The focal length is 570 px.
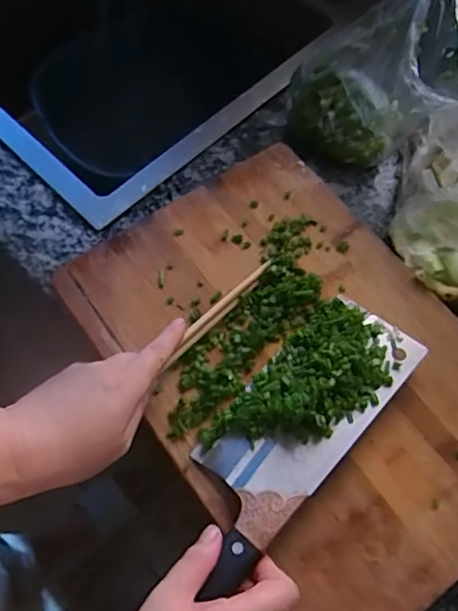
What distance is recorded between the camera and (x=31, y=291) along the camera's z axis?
52.13 inches

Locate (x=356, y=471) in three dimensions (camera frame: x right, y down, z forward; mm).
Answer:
(93, 122, 428)

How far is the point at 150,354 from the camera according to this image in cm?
40.8

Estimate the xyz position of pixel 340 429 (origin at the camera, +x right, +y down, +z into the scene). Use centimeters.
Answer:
(8.2, 9.2, 43.0)

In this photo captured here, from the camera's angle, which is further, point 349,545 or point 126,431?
point 349,545

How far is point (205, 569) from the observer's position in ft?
1.217

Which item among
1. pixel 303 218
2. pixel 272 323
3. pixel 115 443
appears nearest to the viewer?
pixel 115 443

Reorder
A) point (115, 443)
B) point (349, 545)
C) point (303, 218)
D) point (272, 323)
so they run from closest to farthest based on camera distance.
point (115, 443), point (349, 545), point (272, 323), point (303, 218)

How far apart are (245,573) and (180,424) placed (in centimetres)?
11.4

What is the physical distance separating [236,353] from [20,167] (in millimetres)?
292

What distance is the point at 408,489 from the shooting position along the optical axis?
428 mm

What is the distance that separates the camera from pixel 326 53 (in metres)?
0.547

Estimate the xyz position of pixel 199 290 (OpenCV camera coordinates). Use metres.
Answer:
(-0.025, -0.013, 0.487)

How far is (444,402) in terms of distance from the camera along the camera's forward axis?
1.483 feet

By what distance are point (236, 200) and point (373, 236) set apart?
0.128 m

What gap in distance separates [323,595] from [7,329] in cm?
111.9

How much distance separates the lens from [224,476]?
41.9 centimetres

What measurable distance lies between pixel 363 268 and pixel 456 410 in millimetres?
137

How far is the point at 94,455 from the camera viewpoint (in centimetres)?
36.1

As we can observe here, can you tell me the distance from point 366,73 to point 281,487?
1.240ft

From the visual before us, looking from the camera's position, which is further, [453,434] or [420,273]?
[420,273]

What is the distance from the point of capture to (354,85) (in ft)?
1.770
